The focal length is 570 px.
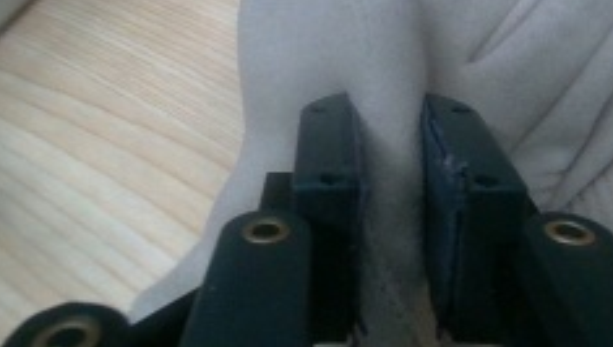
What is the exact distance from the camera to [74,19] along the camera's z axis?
198mm

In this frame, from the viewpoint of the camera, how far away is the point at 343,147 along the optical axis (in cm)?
7.5

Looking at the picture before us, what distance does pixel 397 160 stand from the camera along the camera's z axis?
8.7 cm

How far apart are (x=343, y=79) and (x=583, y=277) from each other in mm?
48

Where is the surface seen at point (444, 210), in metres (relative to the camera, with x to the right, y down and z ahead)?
(0.018, 0.005, 0.073)

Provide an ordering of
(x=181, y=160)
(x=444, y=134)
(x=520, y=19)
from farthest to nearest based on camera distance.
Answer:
(x=181, y=160) > (x=520, y=19) > (x=444, y=134)

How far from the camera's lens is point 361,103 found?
9.0cm

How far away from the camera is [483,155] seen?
72mm

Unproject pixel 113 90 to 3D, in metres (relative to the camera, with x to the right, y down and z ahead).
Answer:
(-0.060, -0.026, 0.178)

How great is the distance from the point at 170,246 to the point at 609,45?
111 millimetres

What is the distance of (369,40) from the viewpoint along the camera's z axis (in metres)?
0.089

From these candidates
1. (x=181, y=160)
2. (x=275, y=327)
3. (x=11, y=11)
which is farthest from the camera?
(x=11, y=11)

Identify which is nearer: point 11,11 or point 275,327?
point 275,327

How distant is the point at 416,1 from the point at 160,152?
0.094 m

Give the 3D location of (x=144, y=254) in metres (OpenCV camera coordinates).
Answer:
(-0.041, 0.020, 0.150)

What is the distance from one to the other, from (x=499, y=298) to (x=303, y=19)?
0.054m

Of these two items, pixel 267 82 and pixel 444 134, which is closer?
pixel 444 134

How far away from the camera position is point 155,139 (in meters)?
0.165

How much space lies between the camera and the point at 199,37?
0.588ft

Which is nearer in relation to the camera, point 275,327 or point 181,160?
point 275,327

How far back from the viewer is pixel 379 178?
8.6 centimetres

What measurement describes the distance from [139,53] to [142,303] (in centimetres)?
9.9

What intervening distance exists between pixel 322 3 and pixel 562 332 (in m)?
0.062
